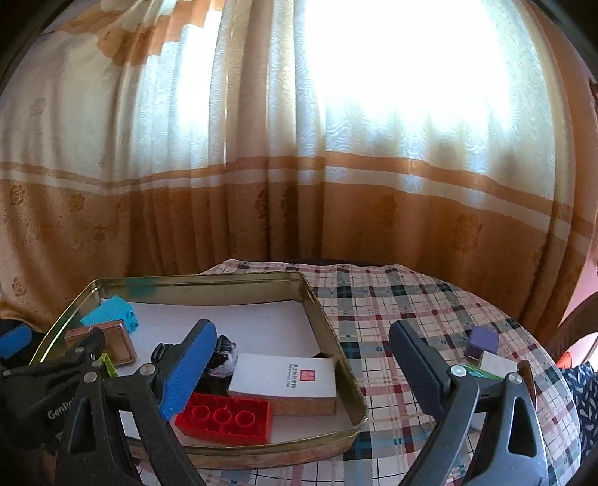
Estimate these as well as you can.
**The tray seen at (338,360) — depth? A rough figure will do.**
162mm.

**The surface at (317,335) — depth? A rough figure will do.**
220mm.

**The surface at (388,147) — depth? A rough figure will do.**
435mm.

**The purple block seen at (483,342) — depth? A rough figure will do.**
183mm.

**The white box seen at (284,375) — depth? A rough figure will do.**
153mm.

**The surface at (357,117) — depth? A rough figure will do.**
415mm.

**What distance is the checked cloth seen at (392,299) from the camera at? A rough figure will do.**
302mm.

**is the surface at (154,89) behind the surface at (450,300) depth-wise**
Yes.

